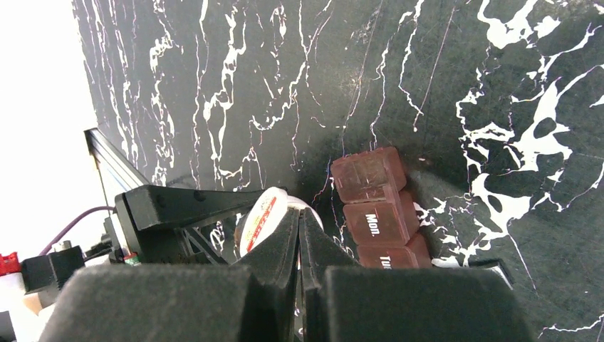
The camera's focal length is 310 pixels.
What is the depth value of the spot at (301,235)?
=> 10.5 cm
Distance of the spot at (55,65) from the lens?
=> 51.5 cm
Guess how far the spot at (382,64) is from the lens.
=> 17.4 cm
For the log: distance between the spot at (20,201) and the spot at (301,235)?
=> 72.7 cm
